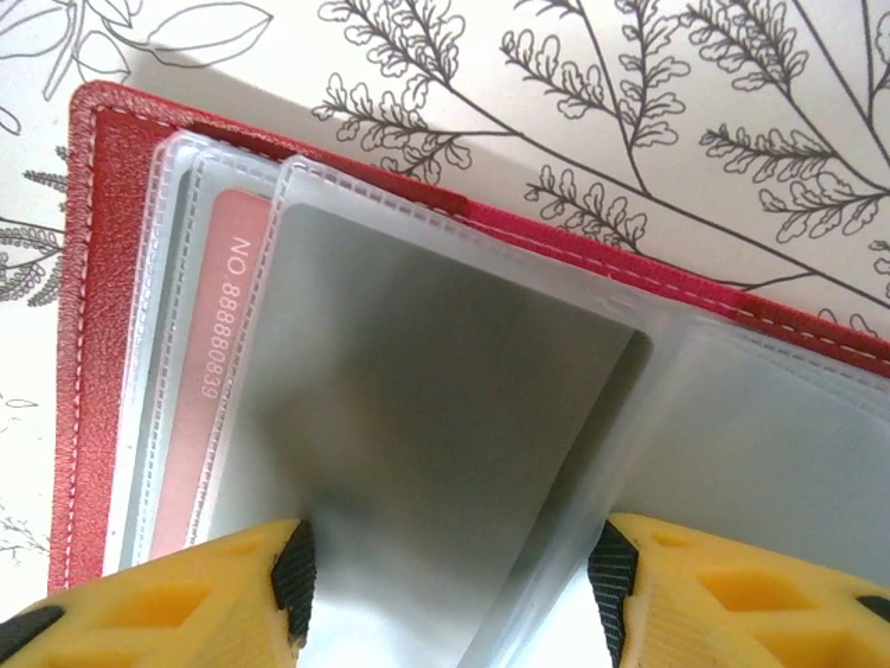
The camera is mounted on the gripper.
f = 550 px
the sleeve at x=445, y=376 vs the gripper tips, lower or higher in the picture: higher
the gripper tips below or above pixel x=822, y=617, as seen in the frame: above
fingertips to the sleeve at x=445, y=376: 3.2 centimetres
